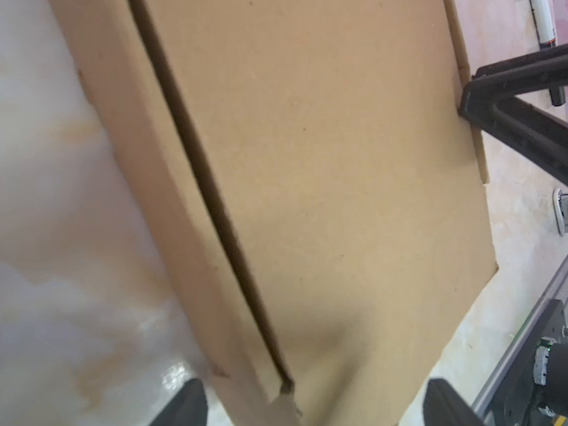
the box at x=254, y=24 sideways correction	Left: 1.4 centimeters.
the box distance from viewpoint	8.9 centimeters.
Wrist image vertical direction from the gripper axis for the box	Up.
